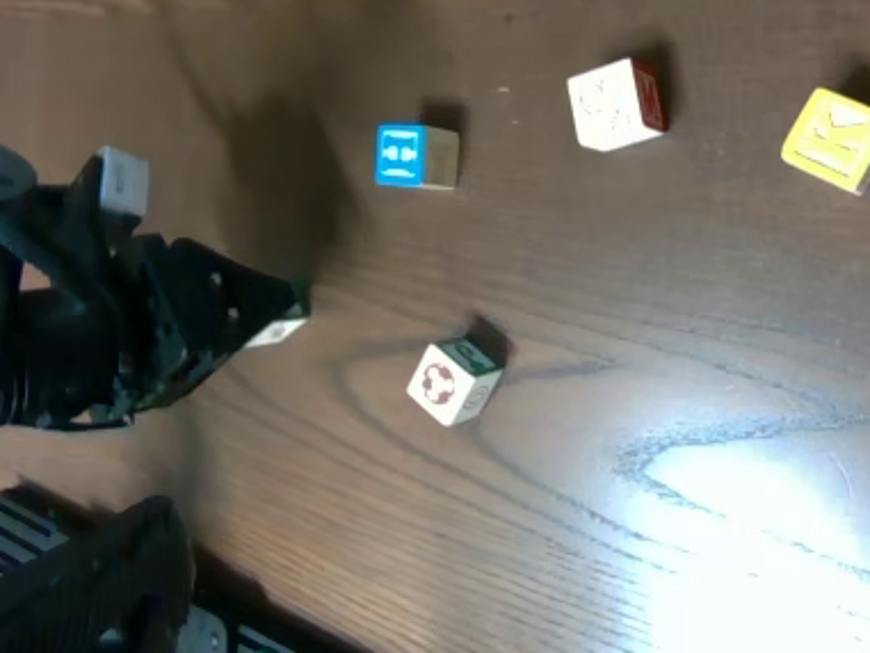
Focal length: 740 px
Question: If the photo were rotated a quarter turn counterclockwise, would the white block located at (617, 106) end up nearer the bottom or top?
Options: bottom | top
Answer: top

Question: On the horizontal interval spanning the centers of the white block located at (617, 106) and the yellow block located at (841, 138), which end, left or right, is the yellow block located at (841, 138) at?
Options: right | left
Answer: right

